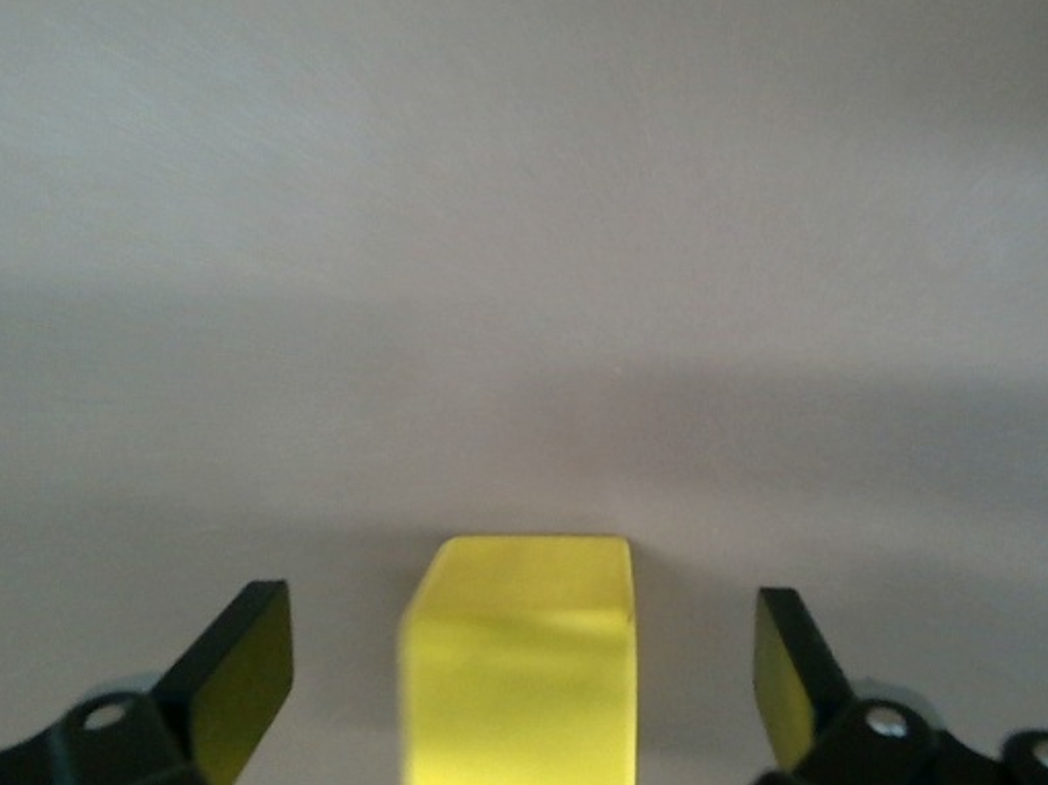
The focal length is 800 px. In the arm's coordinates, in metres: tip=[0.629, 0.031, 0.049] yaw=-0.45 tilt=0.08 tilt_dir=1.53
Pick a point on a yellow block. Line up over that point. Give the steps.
Yellow block: at (520, 668)
Going straight down, the gripper lands at: (532, 598)
Gap right in the picture ~ -0.002 m
Gap up in the picture ~ -0.012 m
Picture right, in the arm's axes = (cos(yaw), sin(yaw)) = (cos(-0.45), sin(-0.45)) = (0.900, -0.435)
Picture up, in the arm's axes = (-sin(yaw), cos(yaw)) = (0.435, 0.900)
Move = gap right * picture right + gap up * picture up = -0.002 * (0.900, -0.435) + (-0.012) * (0.435, 0.900) = (-0.007, -0.010) m
Goal = tip + move = (0.629, 0.031) + (-0.007, -0.010) = (0.622, 0.021) m
Length of the move = sqrt((-0.007)**2 + (-0.010)**2) = 0.012 m
Already lined up (within 0.02 m)? 0.012 < 0.02, so yes
